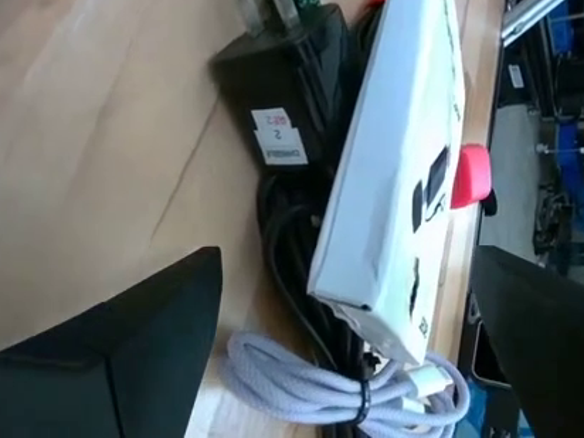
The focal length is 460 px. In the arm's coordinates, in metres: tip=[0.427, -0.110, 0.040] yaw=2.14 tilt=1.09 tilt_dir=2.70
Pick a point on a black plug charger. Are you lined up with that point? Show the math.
Black plug charger: at (285, 70)
Going straight down, the gripper lands at: (353, 267)
Error right in the picture ~ -0.009 m
Error up in the picture ~ 0.049 m
Picture right, in the arm's axes = (cos(yaw), sin(yaw)) = (cos(2.14), sin(2.14)) = (-0.539, 0.842)
Picture up, in the arm's axes = (-sin(yaw), cos(yaw)) = (-0.842, -0.539)
Move = error right * picture right + error up * picture up = -0.009 * (-0.539, 0.842) + 0.049 * (-0.842, -0.539) = (-0.036, -0.034) m
New position = tip + move = (0.427, -0.110) + (-0.036, -0.034) = (0.391, -0.144) m
Distance to move = sqrt((-0.036)**2 + (-0.034)**2) = 0.050 m
Lined up (within 0.02 m)? 0.050 >= 0.02, so no
